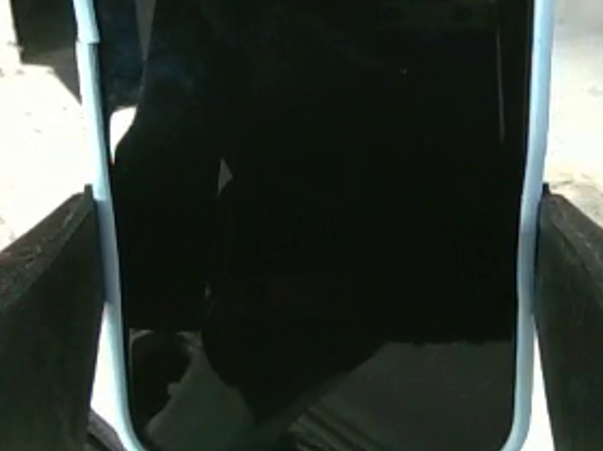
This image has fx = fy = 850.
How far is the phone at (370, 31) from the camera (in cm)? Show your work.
True size ≈ 7.1 cm
Edges: (81, 31), (550, 31)
Size in the image = 550 − 81 = 469 px
Distance from the camera = focal length × true size ÷ size in the image = 850 × 7.1 ÷ 469 = 12.9 cm
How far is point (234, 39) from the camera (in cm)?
12.9
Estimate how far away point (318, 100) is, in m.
0.131
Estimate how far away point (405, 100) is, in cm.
13.1
